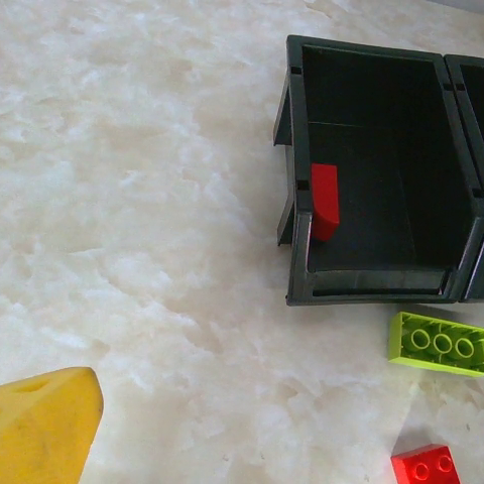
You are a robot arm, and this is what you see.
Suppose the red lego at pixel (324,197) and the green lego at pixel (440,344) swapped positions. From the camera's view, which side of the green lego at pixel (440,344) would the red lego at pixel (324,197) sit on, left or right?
Right.

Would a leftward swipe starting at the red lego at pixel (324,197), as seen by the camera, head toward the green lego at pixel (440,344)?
No.

